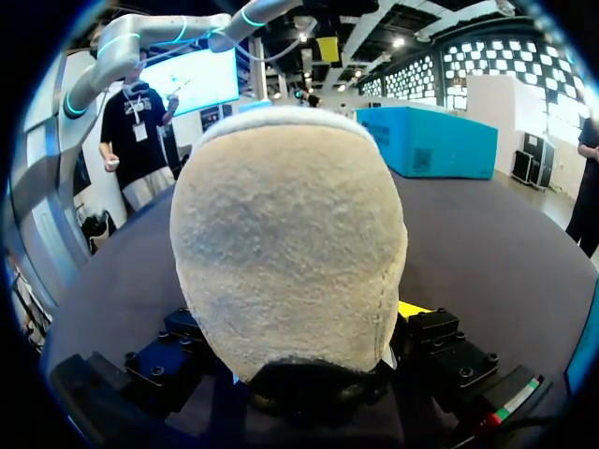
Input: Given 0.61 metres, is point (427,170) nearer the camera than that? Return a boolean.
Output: True
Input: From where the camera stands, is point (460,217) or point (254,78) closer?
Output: Point (460,217).
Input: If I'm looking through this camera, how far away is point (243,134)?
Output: 0.042 metres.
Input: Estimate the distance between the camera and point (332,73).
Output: 4.802 metres.
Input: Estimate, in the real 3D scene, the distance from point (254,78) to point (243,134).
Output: 5.329 metres.
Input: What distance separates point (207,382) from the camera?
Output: 0.082 metres.
